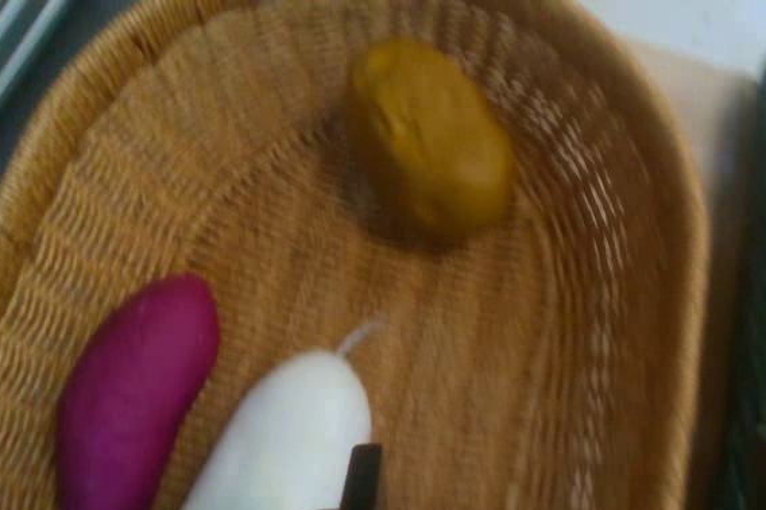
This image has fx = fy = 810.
1. What's the depth of the purple sweet potato near column 128, row 405 in this frame?
a. 46.4cm
b. 30.6cm
b
2. From end to end, how long is the brown potato near column 430, row 134?
a. 12.8cm
b. 9.1cm
b
3. the depth at the radish?
a. 28.8cm
b. 53.6cm
a
4. Not the length, the width: how wide is the brown potato near column 430, row 134?
a. 5.9cm
b. 10.1cm
c. 17.3cm
d. 3.4cm
a
5. Work out how far the brown potato near column 430, row 134 is from the camera's viewpoint.
a. 33.5cm
b. 49.2cm
a
